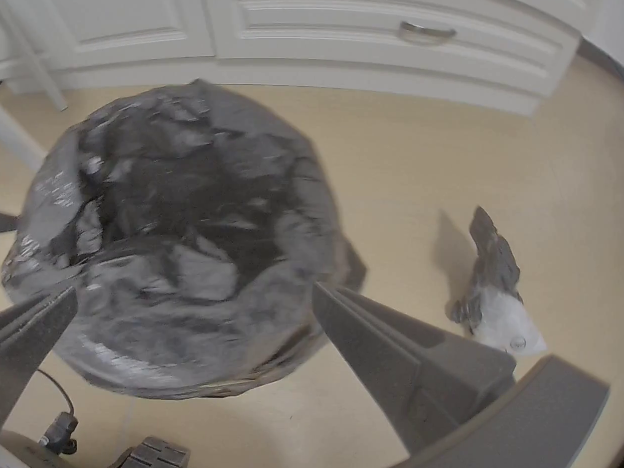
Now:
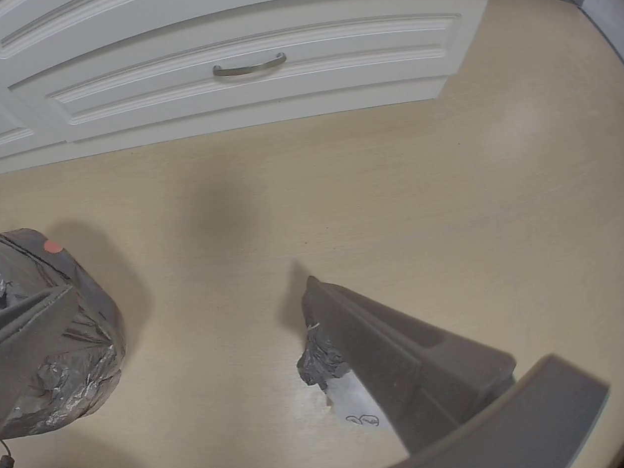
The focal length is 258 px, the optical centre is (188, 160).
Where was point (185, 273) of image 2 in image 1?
[343, 204]
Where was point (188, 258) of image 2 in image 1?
[345, 190]
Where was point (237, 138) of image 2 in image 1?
[383, 99]
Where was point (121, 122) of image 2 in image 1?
[290, 50]
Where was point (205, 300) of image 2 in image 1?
[363, 232]
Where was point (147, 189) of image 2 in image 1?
[296, 123]
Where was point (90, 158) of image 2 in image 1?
[225, 86]
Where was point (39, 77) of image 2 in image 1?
out of view
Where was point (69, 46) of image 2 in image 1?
out of view
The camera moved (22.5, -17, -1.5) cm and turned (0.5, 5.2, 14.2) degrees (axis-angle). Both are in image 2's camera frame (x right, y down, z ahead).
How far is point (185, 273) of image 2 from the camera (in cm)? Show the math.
Match in image 1: (343, 204)
Lens distortion: too large to triangulate
Depth by eye: about 40.5 cm
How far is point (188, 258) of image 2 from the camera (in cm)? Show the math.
Match in image 1: (345, 190)
Lens distortion: too large to triangulate
Depth by eye: about 41.7 cm
